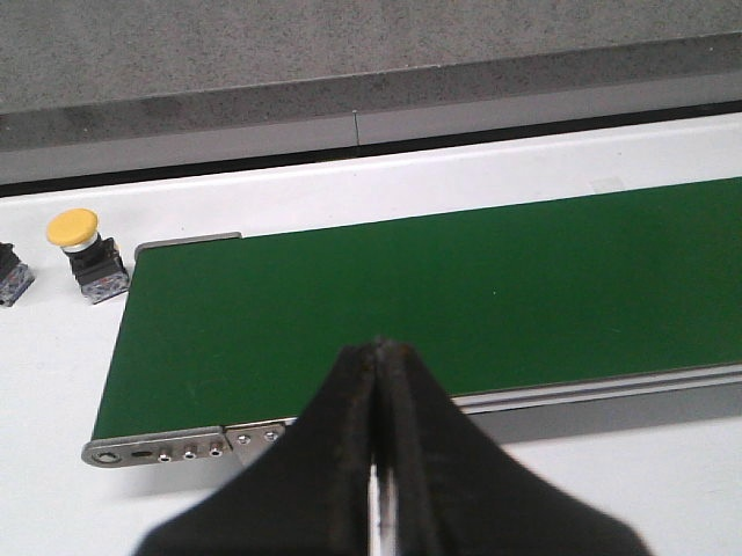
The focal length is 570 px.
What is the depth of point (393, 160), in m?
0.581
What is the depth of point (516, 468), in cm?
7.2
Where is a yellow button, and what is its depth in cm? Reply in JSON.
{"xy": [75, 225], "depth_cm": 43.6}
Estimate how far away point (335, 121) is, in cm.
55.8
